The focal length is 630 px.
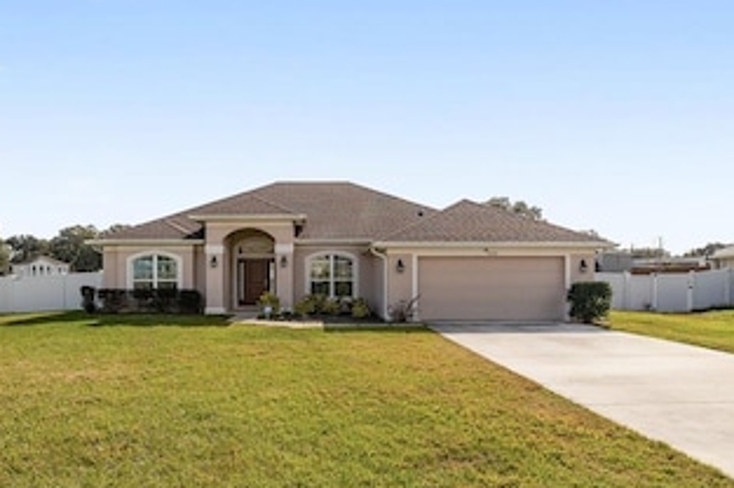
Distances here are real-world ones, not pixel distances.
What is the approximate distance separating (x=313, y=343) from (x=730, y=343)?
9.70 meters

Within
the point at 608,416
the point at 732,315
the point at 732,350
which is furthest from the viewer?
the point at 732,315

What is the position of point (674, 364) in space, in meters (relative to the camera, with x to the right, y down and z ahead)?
(5.58, 2.27, 11.71)

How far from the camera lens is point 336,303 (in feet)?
69.4

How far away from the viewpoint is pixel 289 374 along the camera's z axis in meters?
9.86

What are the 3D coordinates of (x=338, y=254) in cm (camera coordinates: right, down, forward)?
(-107, 46, 2193)

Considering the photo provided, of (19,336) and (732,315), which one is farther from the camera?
(732,315)

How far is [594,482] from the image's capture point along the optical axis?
5.28m

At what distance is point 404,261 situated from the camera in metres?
19.9

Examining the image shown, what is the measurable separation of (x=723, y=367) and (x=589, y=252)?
8.91 m

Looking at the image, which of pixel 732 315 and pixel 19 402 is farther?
pixel 732 315

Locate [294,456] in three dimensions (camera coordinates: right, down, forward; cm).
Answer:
(-71, 204, 580)

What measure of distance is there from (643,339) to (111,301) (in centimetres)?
1680

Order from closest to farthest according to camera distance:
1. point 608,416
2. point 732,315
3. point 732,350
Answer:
point 608,416 → point 732,350 → point 732,315

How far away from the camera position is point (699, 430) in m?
7.05

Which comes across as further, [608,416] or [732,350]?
[732,350]

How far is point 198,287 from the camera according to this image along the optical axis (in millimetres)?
22011

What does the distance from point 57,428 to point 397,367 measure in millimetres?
5743

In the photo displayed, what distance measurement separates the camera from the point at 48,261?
6864 centimetres

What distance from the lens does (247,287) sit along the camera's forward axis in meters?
22.4

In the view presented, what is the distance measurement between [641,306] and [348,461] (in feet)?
83.4

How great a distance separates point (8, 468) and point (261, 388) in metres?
3.78

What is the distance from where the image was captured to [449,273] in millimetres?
20187
